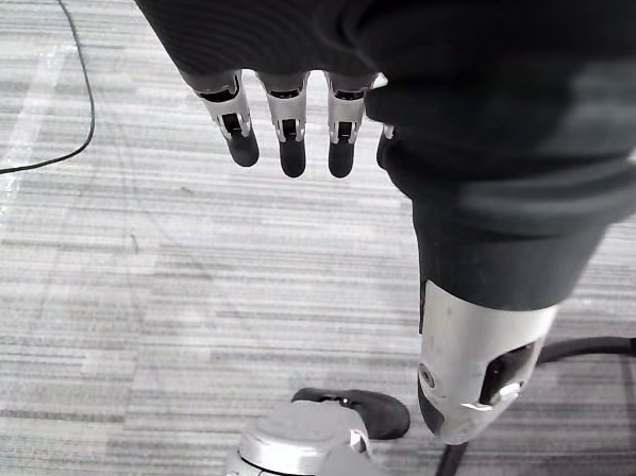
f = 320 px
Input: depth from camera for pixel (380,442)
I need it in cm. Number only.
Output: 48.2
Input: In this picture, how far from the camera is pixel (139,208) in cm? Number only.
Output: 61.3
Input: Say the depth of pixel (34,403). I need it in cm. Number only.
Output: 49.8
